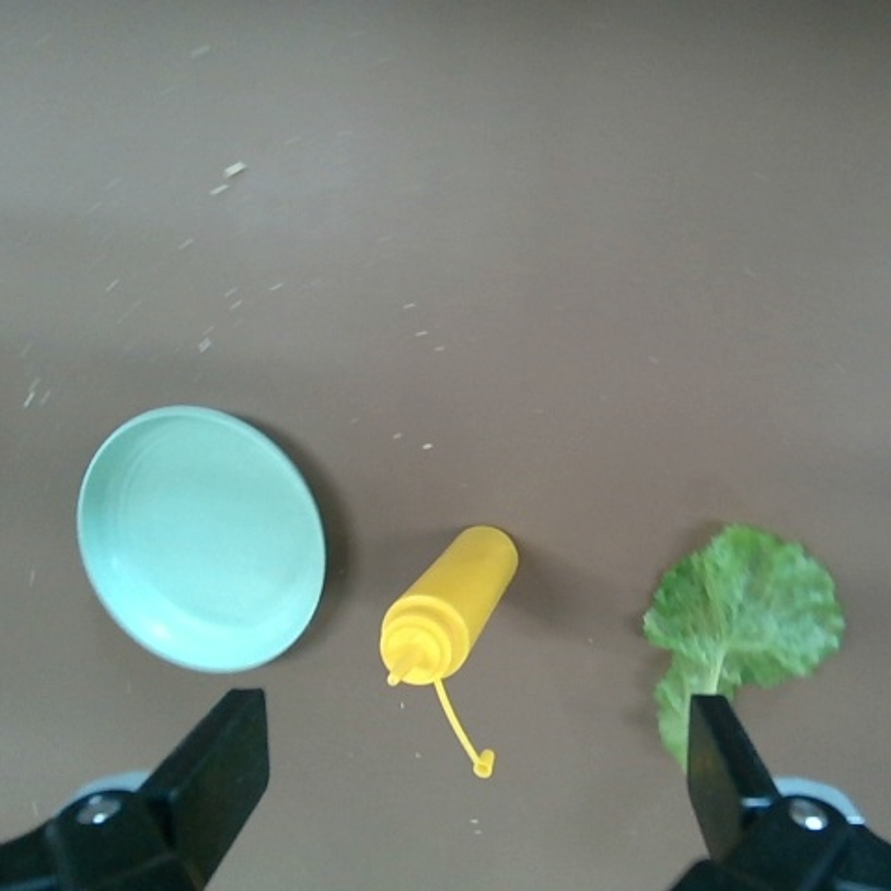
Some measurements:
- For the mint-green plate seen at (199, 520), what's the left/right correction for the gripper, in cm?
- left: 23.5 centimeters
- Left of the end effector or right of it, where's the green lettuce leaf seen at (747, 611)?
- right
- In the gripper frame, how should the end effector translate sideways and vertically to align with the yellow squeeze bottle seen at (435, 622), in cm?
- left: 3.5 centimeters, down: 4.8 centimeters
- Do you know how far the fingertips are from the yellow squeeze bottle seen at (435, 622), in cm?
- 19.7 centimeters
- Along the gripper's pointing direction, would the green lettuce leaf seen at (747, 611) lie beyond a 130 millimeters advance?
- yes
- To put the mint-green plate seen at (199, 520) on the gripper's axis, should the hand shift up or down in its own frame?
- down
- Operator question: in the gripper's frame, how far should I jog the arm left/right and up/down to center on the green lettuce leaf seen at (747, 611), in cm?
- right: 15.1 centimeters, down: 7.7 centimeters
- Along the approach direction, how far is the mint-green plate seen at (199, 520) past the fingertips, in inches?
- 14.7 inches
